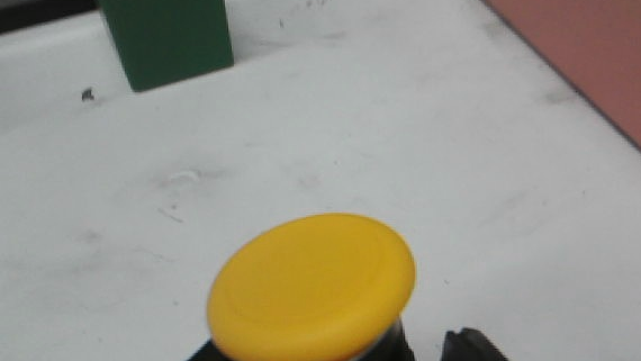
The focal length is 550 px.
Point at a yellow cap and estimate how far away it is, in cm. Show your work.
Location: (308, 295)
Opposite edges: (210, 299), (413, 282)
Size in the image = √((413 − 210)² + (299 − 282)²) = 204 px
True size ≈ 3.7 cm
Distance = focal length × true size ÷ size in the image = 550 × 3.7 ÷ 204 = 10.0 cm
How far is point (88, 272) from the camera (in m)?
0.202
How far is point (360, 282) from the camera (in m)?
0.098
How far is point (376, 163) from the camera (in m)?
0.242
